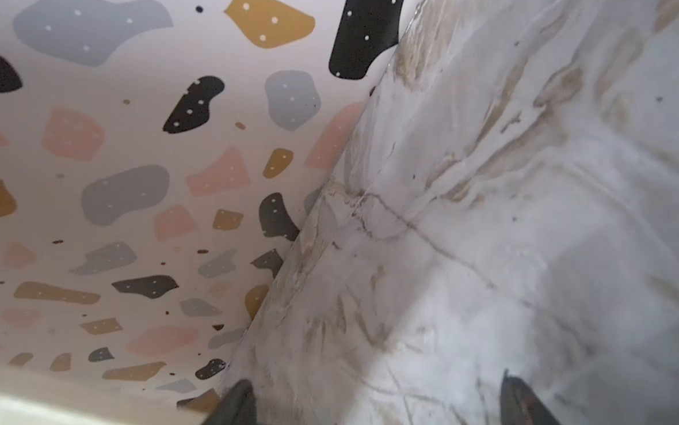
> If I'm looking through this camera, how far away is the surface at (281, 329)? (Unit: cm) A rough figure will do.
approximately 28 centimeters
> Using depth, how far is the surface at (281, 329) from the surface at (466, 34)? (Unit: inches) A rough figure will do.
approximately 8 inches
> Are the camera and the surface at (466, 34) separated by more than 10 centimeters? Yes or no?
yes
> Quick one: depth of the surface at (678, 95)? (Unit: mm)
approximately 76 millimeters
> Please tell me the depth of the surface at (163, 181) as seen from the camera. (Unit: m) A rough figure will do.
approximately 0.25 meters
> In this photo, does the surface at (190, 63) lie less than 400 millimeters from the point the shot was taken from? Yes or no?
yes
